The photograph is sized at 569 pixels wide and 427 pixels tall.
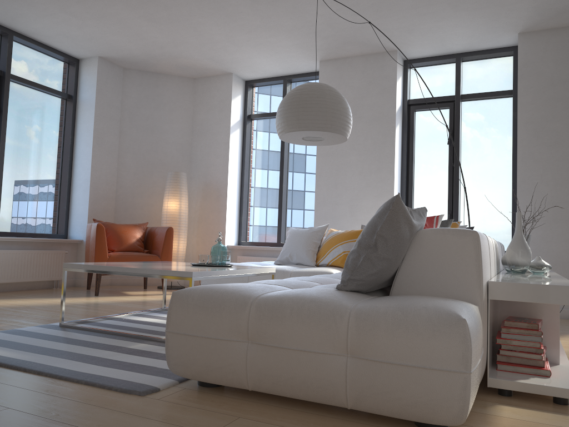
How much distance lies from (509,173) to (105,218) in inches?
200

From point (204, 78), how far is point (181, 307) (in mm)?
5561

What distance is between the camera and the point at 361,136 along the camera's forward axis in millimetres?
5993

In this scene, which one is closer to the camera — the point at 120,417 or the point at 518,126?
the point at 120,417

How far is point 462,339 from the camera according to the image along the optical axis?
1.60 meters

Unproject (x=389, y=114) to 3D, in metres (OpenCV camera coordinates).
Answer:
(1.25, -1.17, 5.86)

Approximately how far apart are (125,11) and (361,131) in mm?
2948

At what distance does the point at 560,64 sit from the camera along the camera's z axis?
16.8 feet

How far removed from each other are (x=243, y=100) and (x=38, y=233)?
10.7ft

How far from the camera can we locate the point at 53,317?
3828 mm

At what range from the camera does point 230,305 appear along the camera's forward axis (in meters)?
2.00

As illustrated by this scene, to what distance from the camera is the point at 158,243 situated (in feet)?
19.1

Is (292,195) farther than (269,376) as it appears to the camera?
Yes

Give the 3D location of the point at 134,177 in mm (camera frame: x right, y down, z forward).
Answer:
(-2080, -504, 6820)

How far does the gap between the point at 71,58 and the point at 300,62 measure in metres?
3.01

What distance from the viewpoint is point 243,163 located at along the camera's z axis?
23.3 ft

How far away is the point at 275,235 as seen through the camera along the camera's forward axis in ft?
22.7

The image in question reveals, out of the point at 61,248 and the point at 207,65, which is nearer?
the point at 61,248

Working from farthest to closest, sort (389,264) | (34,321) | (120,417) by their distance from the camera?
(34,321) > (389,264) > (120,417)

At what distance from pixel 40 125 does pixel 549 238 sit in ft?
19.9

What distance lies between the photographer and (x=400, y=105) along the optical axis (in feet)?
19.8

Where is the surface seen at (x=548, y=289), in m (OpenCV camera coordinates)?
(1.12, 0.32, 2.08)

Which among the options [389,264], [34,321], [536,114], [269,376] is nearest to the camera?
[269,376]
